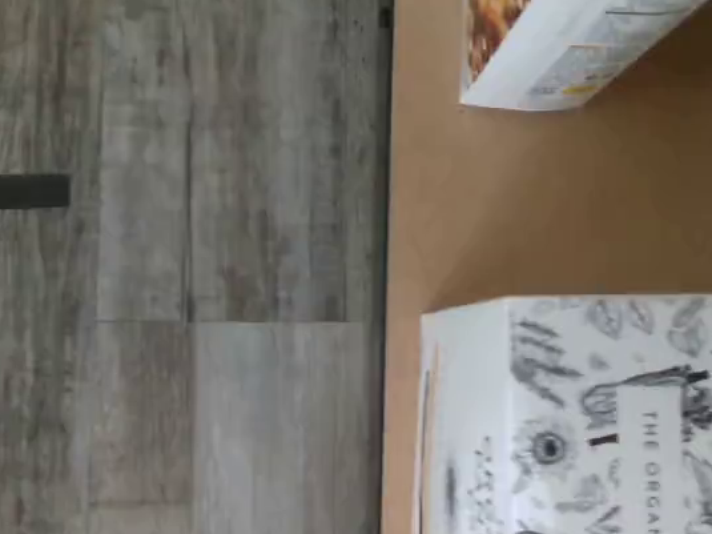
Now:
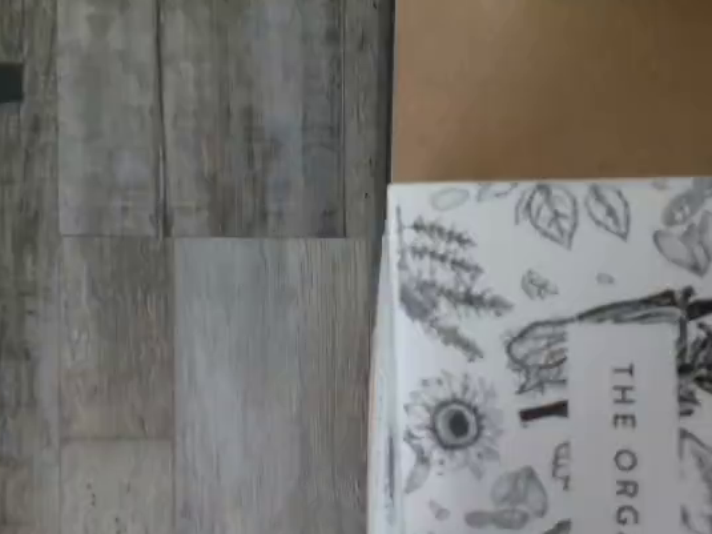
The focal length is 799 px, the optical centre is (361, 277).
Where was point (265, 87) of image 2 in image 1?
[278, 194]
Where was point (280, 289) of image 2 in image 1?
[288, 368]
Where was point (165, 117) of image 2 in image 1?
[192, 219]
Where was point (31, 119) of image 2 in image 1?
[76, 221]
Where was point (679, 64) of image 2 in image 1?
[623, 179]
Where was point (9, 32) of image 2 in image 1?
[60, 148]
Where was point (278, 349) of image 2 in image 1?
[286, 421]
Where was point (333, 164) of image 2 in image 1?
[335, 259]
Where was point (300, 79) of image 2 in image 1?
[307, 187]
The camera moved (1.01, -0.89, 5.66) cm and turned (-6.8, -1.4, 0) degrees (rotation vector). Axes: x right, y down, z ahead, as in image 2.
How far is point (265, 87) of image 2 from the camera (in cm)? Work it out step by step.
In image 1: (278, 194)
Lens distortion: small
With the camera's turn undone = (278, 194) rotated by (6.8, 1.4, 0) degrees = (296, 97)
Parallax in x = 296 - 265 = 31 px
Pixels from centre = 296 - 361 = -65 px
Depth = (focal length * move right - pixels from centre * move ahead) / parallax = (799 * 1.01 - (-65) * 5.66) / 31 = (806.99 - (-367.9)) / 31 = 1174.89 / 31 = 37.9 cm
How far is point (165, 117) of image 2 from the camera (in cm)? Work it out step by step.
In image 1: (192, 219)
Lens distortion: small
With the camera's turn undone = (192, 219) rotated by (6.8, 1.4, 0) degrees = (210, 123)
Parallax in x = 210 - 165 = 45 px
Pixels from centre = 210 - 361 = -151 px
Depth = (focal length * move right - pixels from centre * move ahead) / parallax = (799 * 1.01 - (-151) * 5.66) / 45 = (806.99 - (-854.66)) / 45 = 1661.65 / 45 = 36.9 cm
